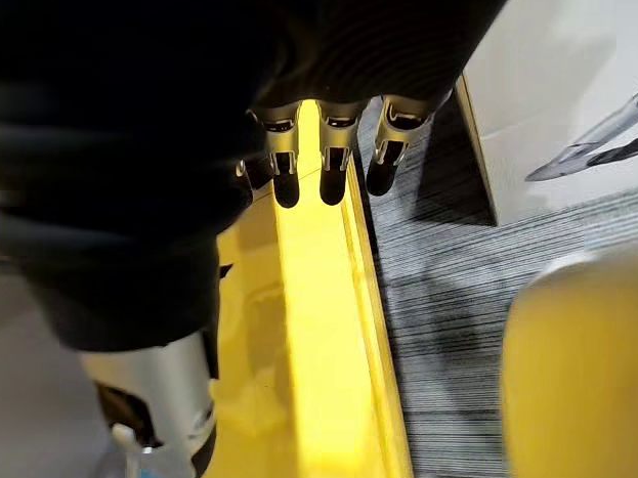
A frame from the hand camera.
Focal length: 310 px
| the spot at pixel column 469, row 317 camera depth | 0.53 metres |
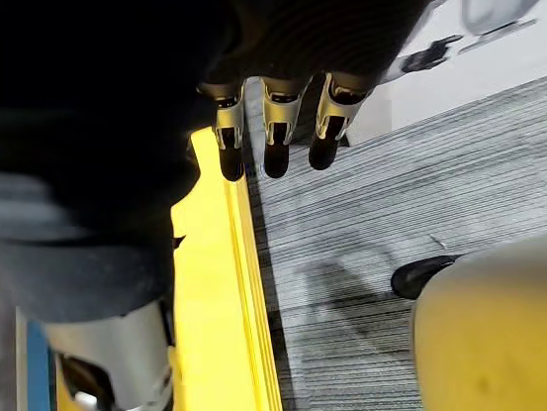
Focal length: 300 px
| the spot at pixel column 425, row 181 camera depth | 0.55 metres |
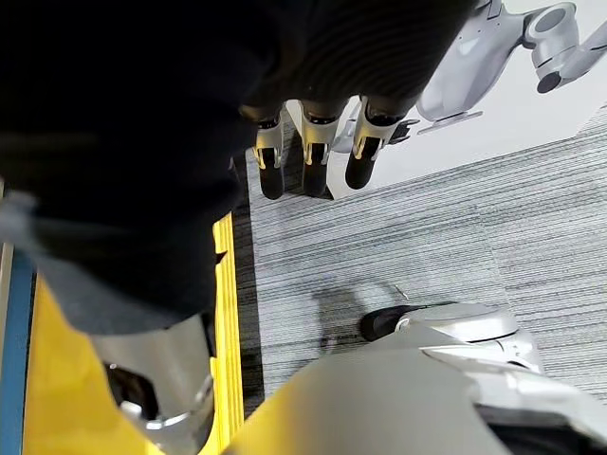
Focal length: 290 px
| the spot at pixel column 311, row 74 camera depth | 0.07 metres |
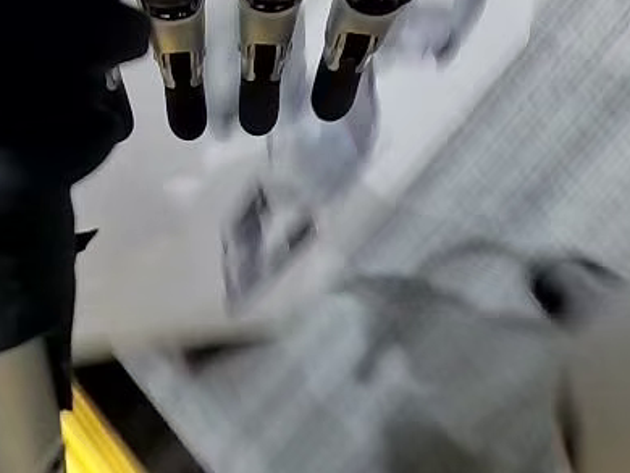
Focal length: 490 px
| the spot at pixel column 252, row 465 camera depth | 0.63 metres |
